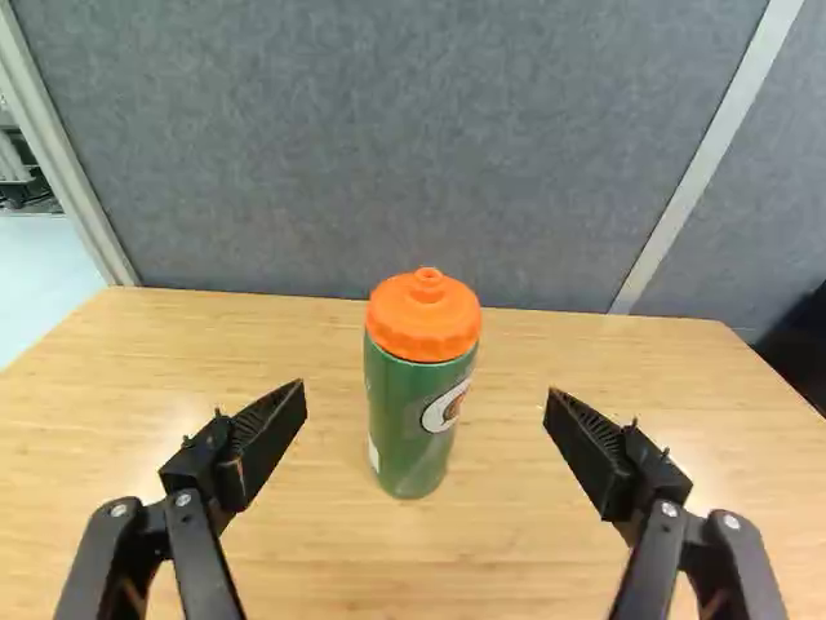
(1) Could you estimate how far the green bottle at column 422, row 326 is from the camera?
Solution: 16.3 centimeters
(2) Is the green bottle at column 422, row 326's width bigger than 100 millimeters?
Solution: Nope
